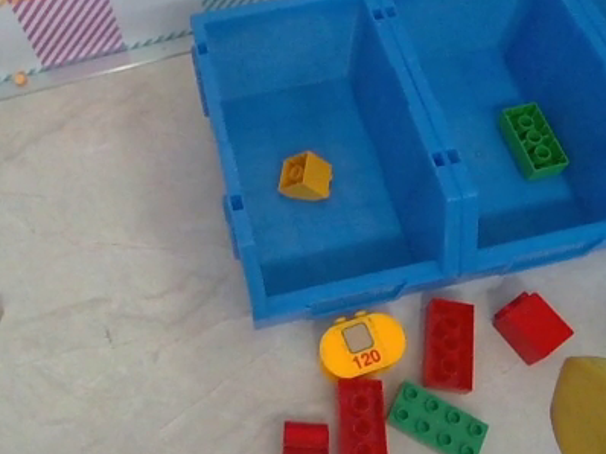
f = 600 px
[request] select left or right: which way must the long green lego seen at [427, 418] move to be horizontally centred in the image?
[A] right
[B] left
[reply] [B] left
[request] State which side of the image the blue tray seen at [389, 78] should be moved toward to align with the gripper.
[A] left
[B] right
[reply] [A] left
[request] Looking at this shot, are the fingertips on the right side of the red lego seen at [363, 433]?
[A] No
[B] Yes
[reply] [A] No
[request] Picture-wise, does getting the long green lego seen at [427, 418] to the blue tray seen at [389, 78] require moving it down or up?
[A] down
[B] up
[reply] [B] up
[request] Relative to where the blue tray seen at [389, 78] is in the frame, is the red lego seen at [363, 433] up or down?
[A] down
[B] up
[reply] [A] down
